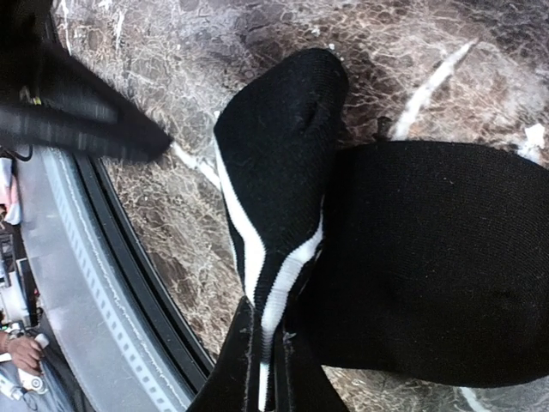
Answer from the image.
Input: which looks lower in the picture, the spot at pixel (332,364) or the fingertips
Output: The spot at pixel (332,364).
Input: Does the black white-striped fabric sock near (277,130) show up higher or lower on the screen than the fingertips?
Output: Higher.
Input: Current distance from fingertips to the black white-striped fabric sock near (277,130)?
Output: About 5.0 cm.
